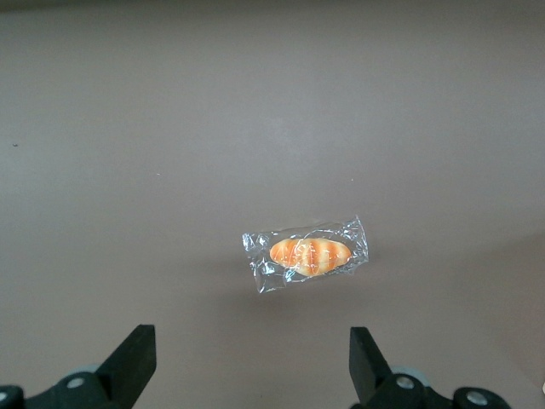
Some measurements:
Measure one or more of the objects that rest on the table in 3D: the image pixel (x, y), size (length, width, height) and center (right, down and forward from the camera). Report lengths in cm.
plastic wrapped bread: [279, 258]; [20.1, 9.9, 3.8]; [5.7, 8.6, 54.3] cm

